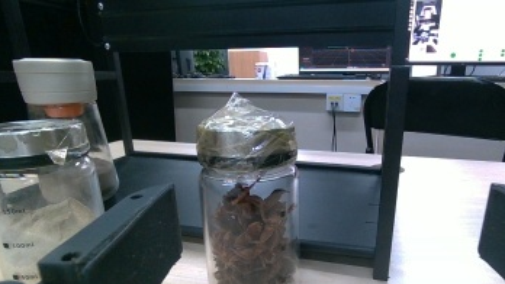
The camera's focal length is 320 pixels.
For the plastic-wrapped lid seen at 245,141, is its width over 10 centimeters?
no

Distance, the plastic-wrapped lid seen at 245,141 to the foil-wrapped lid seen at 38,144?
approx. 14.1 centimeters

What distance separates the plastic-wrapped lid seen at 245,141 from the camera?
approx. 18.4 centimeters

